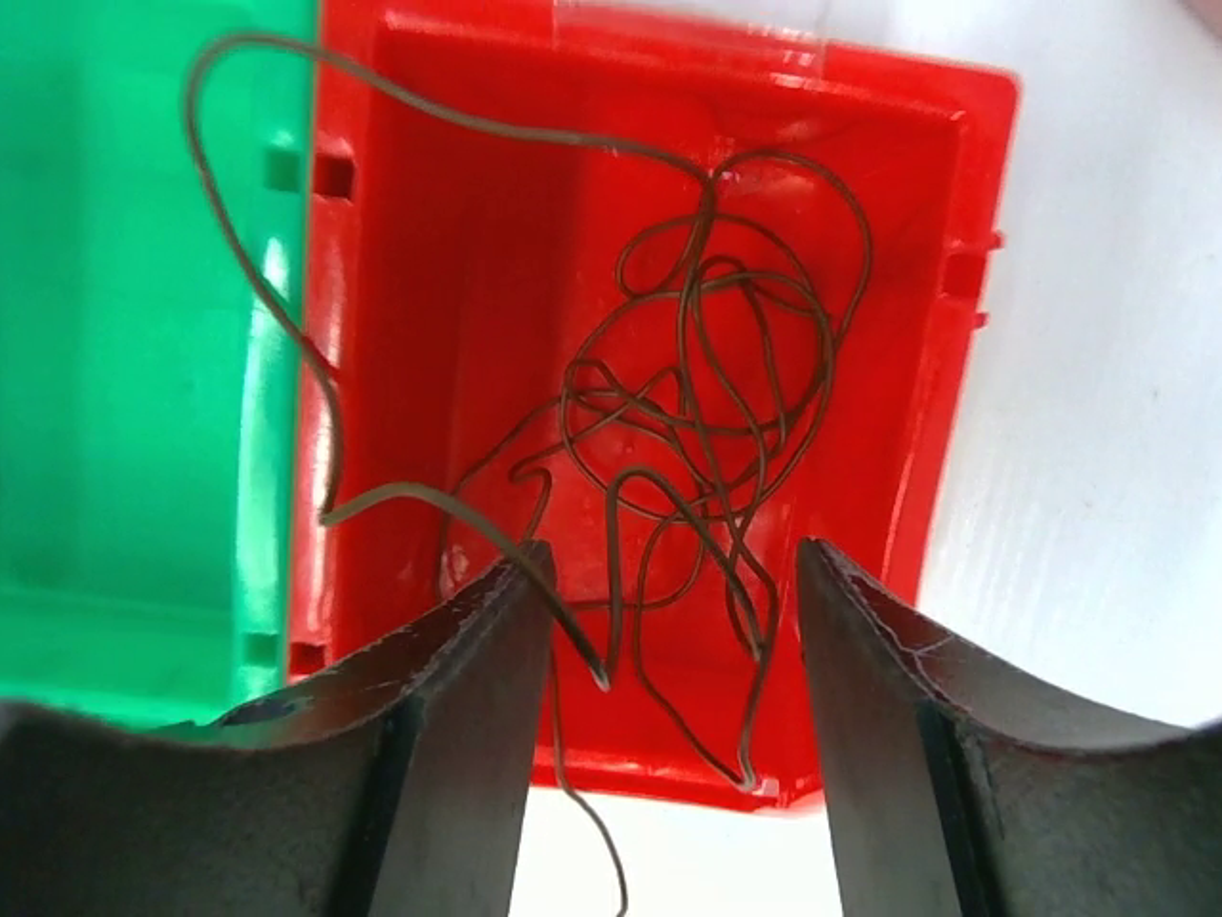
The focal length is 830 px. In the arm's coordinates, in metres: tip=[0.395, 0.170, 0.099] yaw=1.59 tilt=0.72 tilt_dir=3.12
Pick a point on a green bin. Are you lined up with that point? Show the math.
Green bin: pixel (84, 363)
Where the gripper would land if it went straight down: (665, 476)
Error right in the image ≈ -0.155 m
Error up in the image ≈ 0.031 m
Image right, in the arm's axes = (cos(yaw), sin(yaw)) = (cos(1.59), sin(1.59)) = (-0.019, 1.000)
Image up, in the arm's axes = (-sin(yaw), cos(yaw)) = (-1.000, -0.019)
Move = error right × image right + error up × image up = -0.155 × (-0.019, 1.000) + 0.031 × (-1.000, -0.019) = (-0.028, -0.156) m
New position = tip + move = (0.395, 0.170) + (-0.028, -0.156) = (0.367, 0.014) m
Distance to move = √((-0.028)² + (-0.156)²) = 0.158 m
Lined up (within 0.02 m)? 0.158 ≥ 0.02, so no
